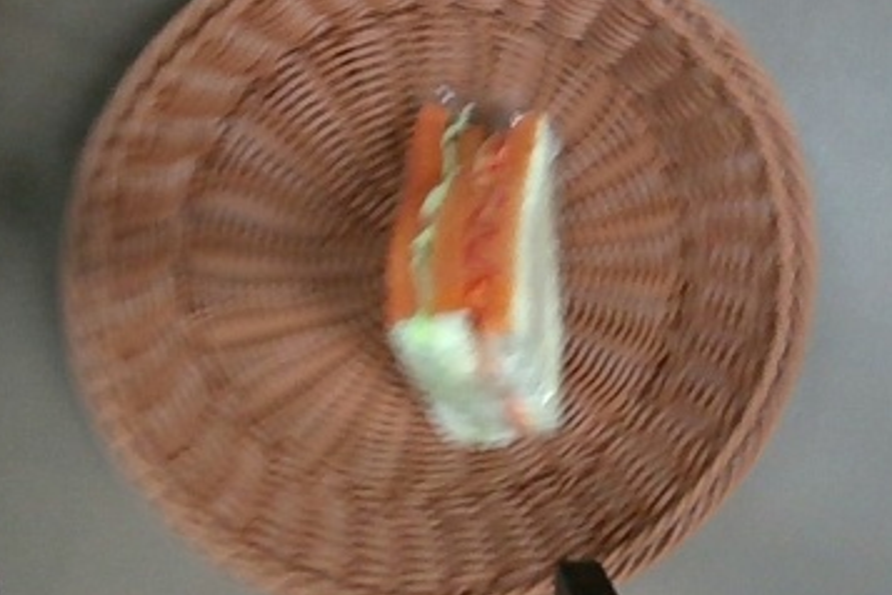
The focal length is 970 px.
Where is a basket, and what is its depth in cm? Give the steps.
Pixel: (231, 328)
Edges: (181, 527), (704, 4)
Size in pixels = √((704 − 181)² + (527 − 4)²) = 740 px
Real size ≈ 28.9 cm
Depth = focal length × real size ÷ size in pixels = 970 × 28.9 ÷ 740 = 37.9 cm
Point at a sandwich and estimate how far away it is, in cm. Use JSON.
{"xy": [475, 278], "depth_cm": 30.4}
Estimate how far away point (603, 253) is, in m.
0.42
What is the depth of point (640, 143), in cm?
41.0
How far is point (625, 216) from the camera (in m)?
0.41
